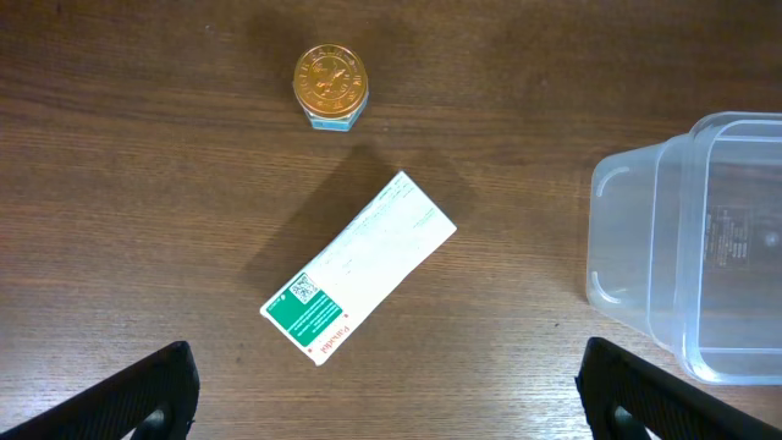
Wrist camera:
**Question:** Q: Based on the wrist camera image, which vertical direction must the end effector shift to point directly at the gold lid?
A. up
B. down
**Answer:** A.

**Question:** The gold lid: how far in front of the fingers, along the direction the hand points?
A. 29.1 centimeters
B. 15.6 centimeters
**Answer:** B.

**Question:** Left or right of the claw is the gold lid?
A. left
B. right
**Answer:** A.

